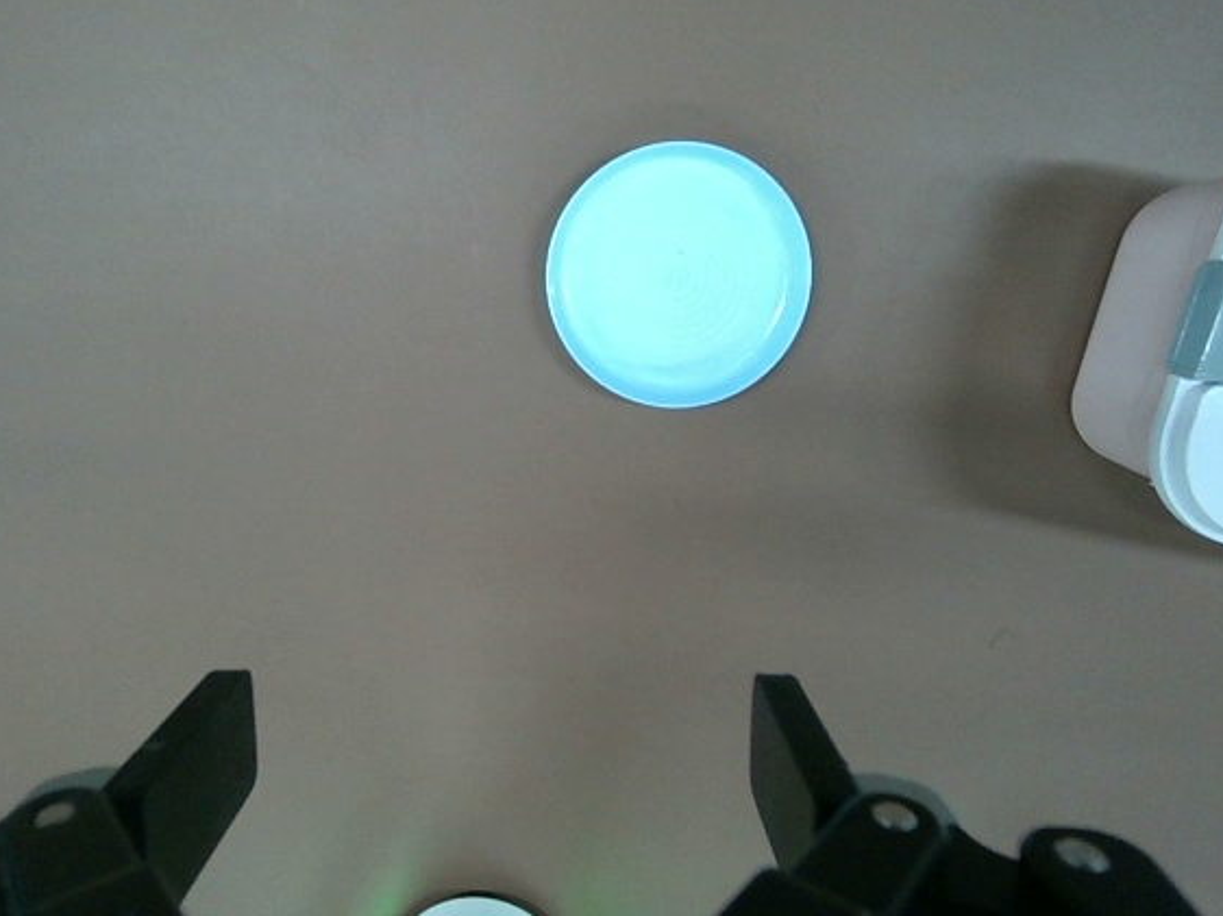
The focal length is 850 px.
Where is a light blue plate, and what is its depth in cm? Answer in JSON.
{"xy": [682, 273], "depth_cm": 60.5}
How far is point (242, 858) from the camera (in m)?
0.708
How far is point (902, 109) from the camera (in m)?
0.587
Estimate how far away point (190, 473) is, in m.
0.651
